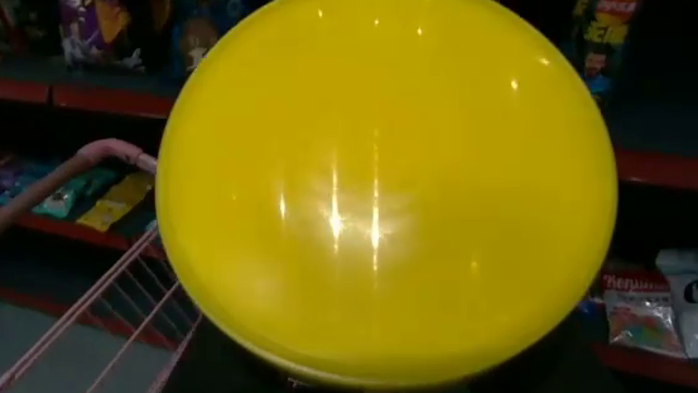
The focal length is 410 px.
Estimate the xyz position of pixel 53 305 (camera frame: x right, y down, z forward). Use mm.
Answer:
(-1048, 385, 1409)

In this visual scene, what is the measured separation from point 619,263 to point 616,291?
9.7 cm

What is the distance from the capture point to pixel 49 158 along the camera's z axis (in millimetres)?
1271

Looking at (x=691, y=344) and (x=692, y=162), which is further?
(x=691, y=344)

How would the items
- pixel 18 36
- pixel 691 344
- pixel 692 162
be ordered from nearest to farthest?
pixel 692 162 → pixel 691 344 → pixel 18 36

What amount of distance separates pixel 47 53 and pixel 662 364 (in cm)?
145.6

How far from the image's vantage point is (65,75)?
879 mm

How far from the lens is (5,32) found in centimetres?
97.8

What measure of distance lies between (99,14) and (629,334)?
47.55 inches

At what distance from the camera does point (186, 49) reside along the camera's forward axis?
29.80 inches

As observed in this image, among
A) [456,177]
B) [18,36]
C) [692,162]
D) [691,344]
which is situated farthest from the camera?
[18,36]

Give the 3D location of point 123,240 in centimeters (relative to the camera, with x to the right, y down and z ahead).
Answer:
(-61.7, 12.2, 110.0)

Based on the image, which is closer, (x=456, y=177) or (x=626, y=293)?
(x=456, y=177)

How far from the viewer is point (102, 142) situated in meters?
0.705

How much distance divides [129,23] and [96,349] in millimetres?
1159

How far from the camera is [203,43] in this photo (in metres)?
0.742

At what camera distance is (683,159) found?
53.8cm

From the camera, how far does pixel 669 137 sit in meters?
0.574

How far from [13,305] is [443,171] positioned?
6.467ft

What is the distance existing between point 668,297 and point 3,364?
192.7 centimetres

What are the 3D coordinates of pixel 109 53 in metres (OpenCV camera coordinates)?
(-0.489, -0.290, 0.832)

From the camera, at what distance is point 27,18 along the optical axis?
96.6cm
